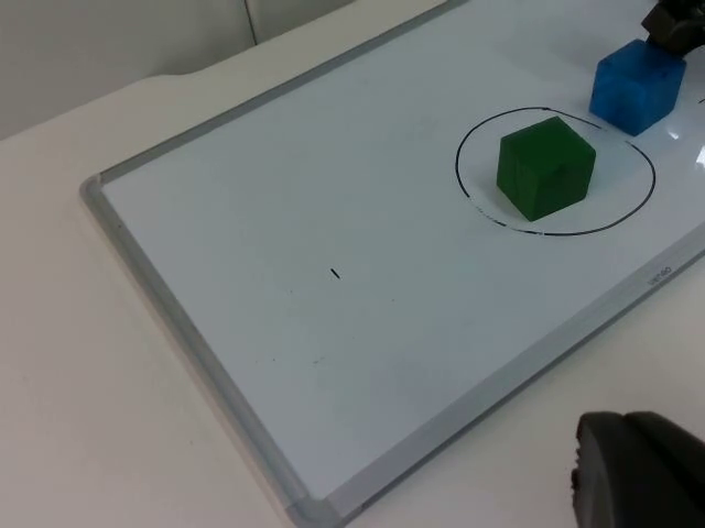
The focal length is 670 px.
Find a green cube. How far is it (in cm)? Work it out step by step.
Position in the image: (545, 167)
Edges: (498, 188), (591, 147)
Size in the image = sqrt((591 - 498)**2 + (188 - 147)**2) = 102 px
Physical size ~ 7.4 cm
Depth = focal length * physical size / size in the image = 670 * 7.4 / 102 = 48.6 cm
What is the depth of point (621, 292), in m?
0.467
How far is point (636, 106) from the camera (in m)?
0.549
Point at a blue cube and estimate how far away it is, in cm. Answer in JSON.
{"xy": [638, 87], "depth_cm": 53.8}
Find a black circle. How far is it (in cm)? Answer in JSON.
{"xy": [562, 231], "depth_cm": 50.7}
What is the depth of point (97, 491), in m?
0.417
